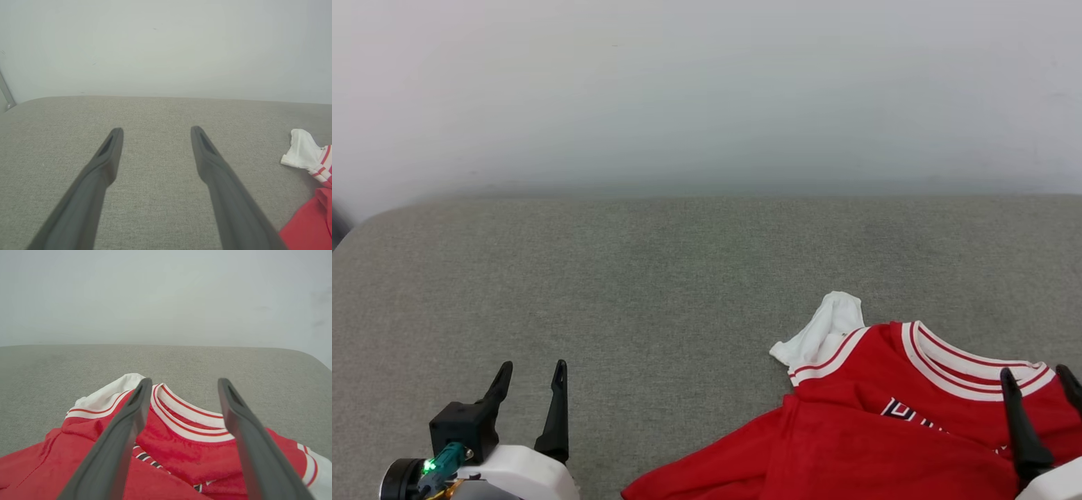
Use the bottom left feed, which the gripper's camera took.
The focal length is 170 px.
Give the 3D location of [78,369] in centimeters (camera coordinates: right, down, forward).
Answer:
(-19.7, -1.3, 40.1)

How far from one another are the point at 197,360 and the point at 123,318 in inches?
14.71

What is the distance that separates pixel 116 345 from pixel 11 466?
1.163 feet

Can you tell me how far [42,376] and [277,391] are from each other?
0.489m

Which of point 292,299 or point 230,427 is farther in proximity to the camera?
point 292,299

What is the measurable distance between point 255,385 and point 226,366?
0.256 feet

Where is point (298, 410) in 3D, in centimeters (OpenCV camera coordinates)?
(22.4, 6.0, 26.3)

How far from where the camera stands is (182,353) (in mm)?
440

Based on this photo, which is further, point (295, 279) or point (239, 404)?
point (295, 279)

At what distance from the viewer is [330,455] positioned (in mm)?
202

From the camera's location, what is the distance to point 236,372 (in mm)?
352

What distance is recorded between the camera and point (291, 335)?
568 millimetres

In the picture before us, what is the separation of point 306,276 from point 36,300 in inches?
36.74

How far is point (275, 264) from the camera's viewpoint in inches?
18.16

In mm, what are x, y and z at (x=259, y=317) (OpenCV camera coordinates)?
(326, -199, 554)

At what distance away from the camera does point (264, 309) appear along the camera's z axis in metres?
0.536

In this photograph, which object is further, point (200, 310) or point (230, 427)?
point (200, 310)

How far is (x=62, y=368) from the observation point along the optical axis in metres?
0.409

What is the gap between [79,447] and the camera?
21.6 cm

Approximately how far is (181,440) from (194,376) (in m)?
0.151

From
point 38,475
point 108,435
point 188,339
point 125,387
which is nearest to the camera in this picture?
point 108,435

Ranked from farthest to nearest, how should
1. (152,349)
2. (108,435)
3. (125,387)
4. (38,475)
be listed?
1. (152,349)
2. (125,387)
3. (38,475)
4. (108,435)

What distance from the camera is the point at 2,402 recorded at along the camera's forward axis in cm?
33.1
